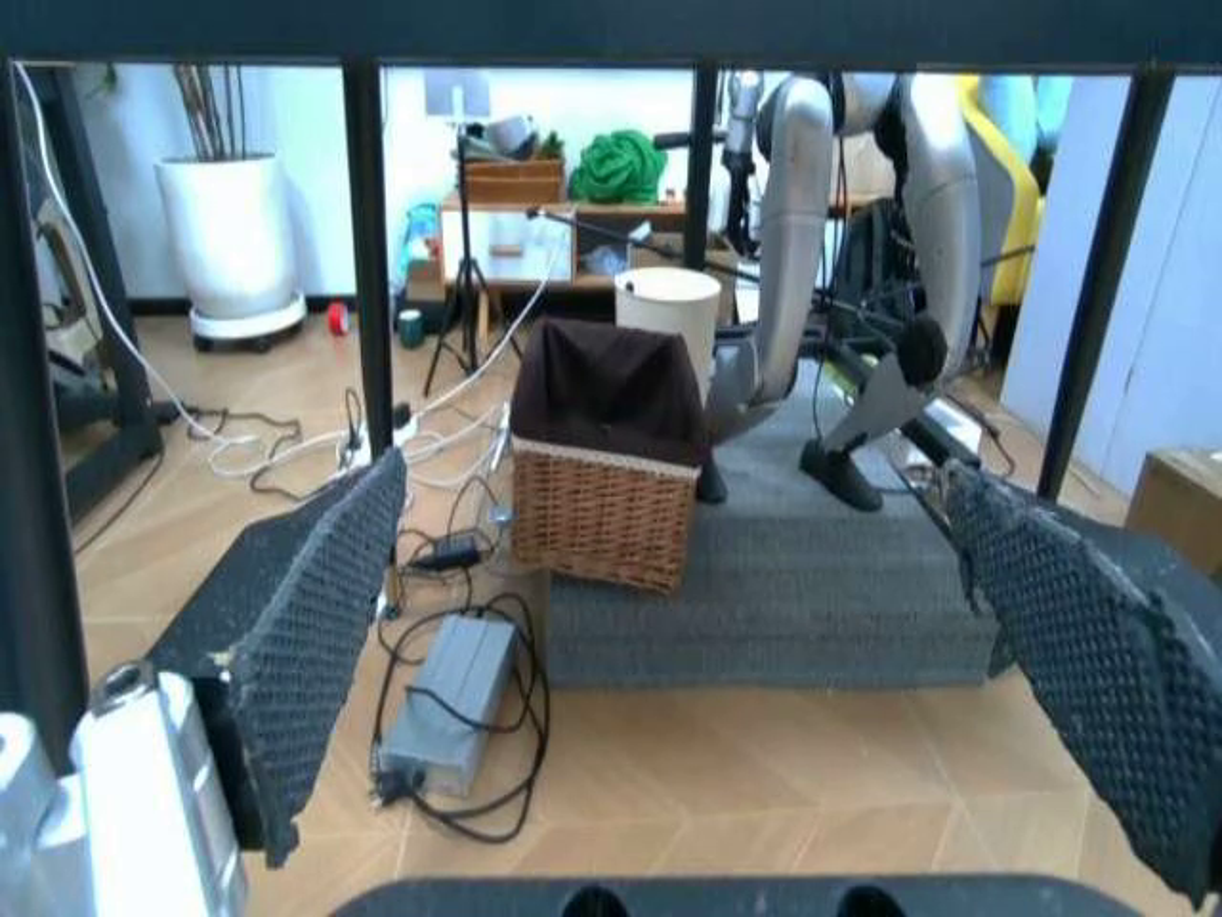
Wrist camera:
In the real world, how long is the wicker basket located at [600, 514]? 27.6 cm
